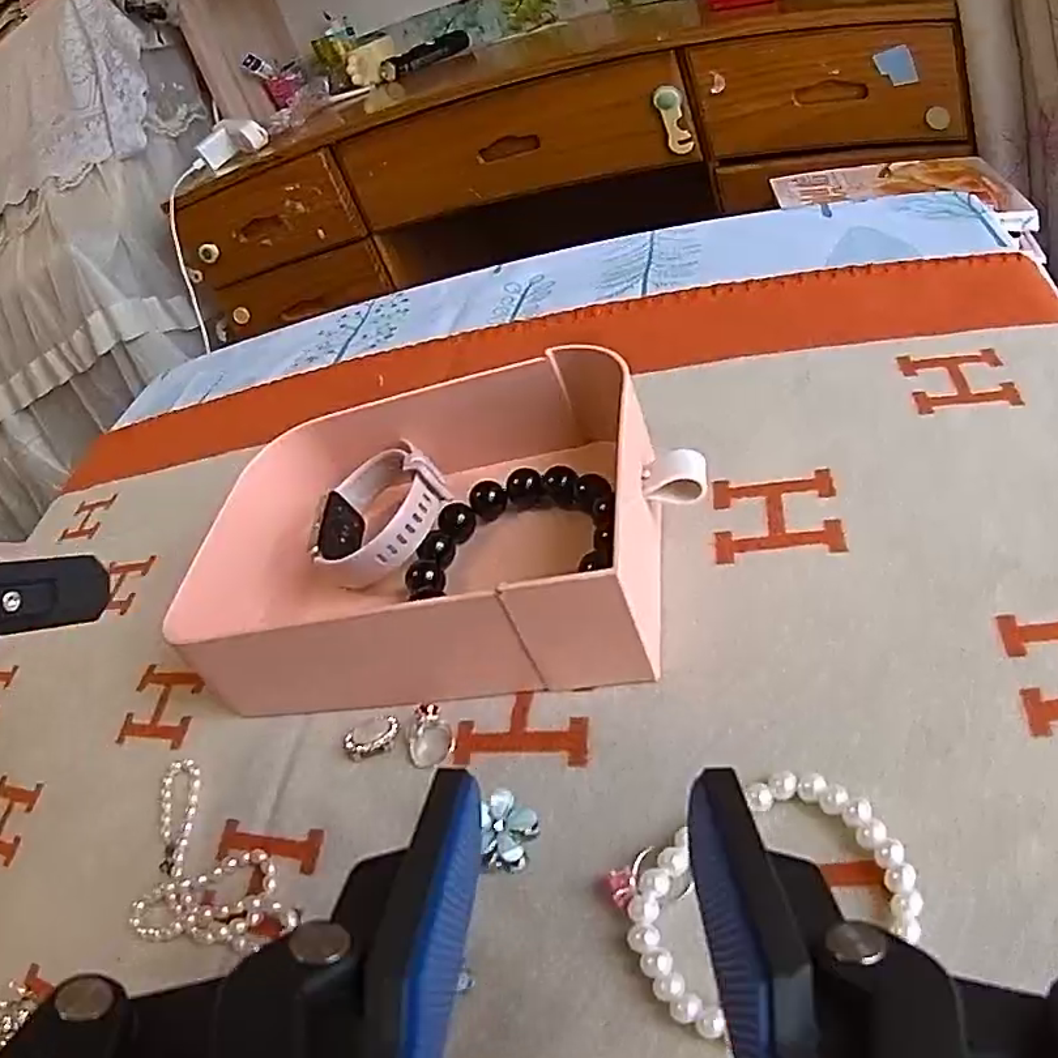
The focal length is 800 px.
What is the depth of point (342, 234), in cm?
107.0
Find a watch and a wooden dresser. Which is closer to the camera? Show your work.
Watch: at (358, 558), depth ≈ 29.3 cm
Wooden dresser: at (591, 127), depth ≈ 89.3 cm
Comparison: 29.3 < 89.3
Answer: watch
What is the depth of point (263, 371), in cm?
53.5
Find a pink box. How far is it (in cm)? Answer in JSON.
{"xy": [278, 640], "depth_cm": 25.1}
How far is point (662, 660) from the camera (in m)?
0.252
